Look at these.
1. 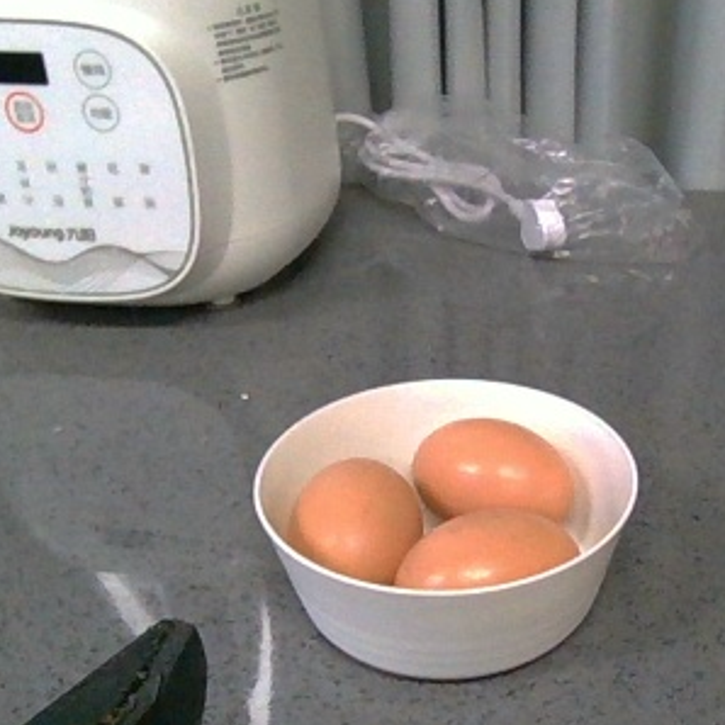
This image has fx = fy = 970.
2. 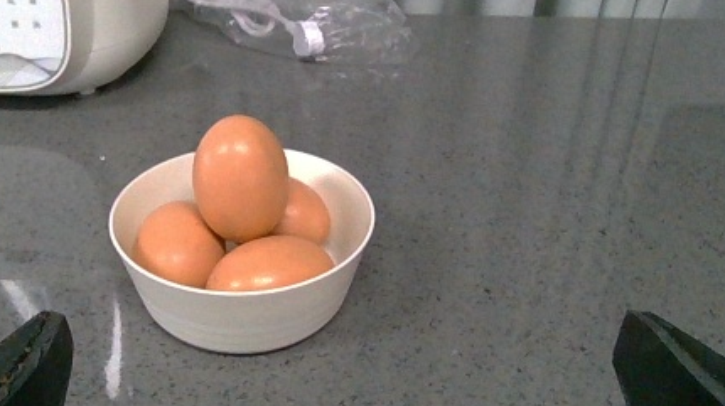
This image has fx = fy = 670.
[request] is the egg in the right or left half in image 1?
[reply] right
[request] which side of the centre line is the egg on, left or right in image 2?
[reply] left
